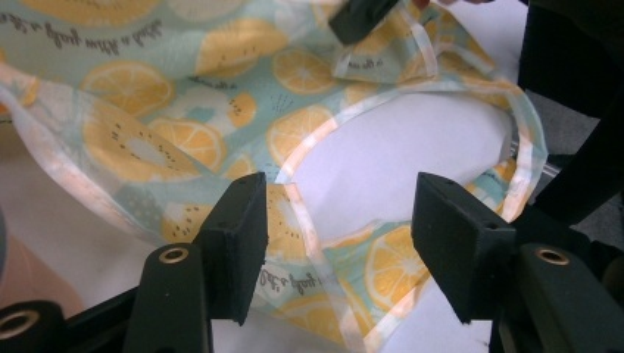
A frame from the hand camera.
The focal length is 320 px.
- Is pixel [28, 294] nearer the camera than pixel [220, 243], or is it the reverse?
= pixel [220, 243]
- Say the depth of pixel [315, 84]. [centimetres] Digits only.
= 22.1
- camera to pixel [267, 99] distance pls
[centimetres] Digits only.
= 20.3
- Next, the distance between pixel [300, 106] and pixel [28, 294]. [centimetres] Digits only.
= 16.1
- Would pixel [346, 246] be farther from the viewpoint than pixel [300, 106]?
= no
